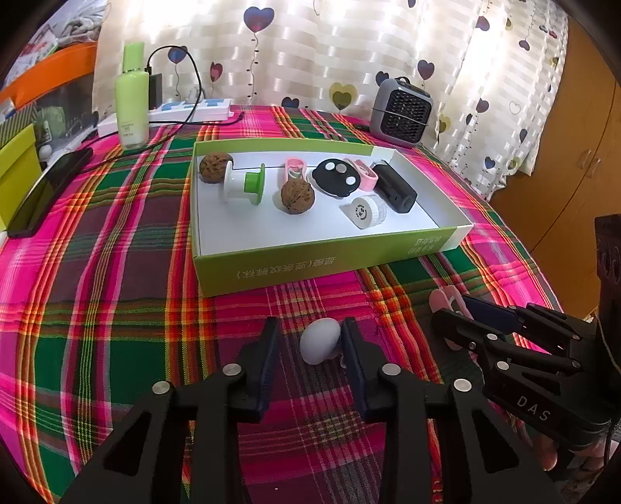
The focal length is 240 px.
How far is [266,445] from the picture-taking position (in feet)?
0.286

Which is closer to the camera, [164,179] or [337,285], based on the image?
[337,285]

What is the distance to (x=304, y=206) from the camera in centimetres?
18.5

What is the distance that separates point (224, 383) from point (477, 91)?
87.2 cm

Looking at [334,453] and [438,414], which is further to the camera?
[334,453]

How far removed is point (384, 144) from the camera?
40.1 centimetres

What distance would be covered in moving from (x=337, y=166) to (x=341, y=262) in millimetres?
119

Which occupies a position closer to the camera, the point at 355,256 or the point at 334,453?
the point at 334,453

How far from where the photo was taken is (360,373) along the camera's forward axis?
77 millimetres

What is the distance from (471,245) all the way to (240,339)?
263 mm

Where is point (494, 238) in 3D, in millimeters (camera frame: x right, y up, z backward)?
(265, 36, -268)

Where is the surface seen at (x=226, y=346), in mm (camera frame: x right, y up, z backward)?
(-45, -44, -115)

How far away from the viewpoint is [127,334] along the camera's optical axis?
4.02 inches

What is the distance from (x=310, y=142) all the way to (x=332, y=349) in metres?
0.205

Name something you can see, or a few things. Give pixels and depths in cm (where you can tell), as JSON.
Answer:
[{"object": "black phone", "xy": [46, 190]}, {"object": "white mushroom-shaped knob", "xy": [319, 341], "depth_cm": 10.8}, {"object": "grey mini heater", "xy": [401, 112], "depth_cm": 36.0}, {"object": "green bottle", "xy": [132, 97]}]

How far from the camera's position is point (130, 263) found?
131mm

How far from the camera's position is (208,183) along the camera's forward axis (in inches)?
7.84

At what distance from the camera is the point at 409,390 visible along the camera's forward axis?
2.51 inches
